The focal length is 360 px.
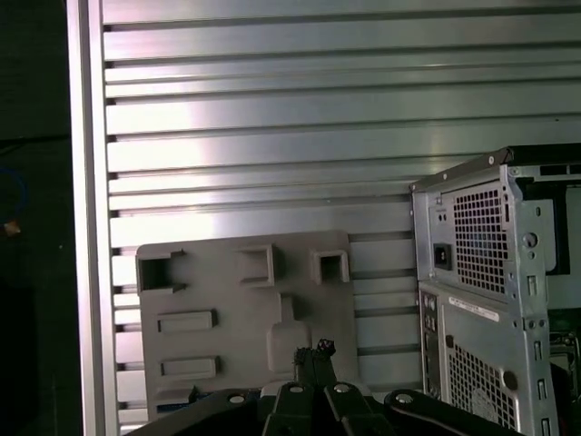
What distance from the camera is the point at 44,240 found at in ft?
3.811

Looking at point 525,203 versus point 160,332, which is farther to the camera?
point 160,332

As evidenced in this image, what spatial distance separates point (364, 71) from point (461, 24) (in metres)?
0.119

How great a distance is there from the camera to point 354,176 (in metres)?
0.379

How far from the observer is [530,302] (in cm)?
20.9

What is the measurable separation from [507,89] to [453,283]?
0.228 metres

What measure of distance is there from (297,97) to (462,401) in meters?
0.319

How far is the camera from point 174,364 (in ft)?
1.162

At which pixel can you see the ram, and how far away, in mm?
(182, 396), 344 mm

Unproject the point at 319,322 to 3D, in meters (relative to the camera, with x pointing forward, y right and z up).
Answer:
(0.368, 0.030, -0.102)

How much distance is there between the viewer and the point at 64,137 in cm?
115.7

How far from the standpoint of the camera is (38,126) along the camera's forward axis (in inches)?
46.85

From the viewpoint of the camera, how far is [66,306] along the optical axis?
1.154 meters

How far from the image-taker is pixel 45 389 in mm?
1145

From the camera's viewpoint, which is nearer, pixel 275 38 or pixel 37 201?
pixel 275 38

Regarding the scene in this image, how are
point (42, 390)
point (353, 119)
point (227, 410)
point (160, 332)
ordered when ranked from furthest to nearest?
point (42, 390) > point (353, 119) > point (160, 332) > point (227, 410)

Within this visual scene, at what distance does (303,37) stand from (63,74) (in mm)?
1166

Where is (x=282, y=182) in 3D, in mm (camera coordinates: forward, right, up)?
(377, -7, 43)
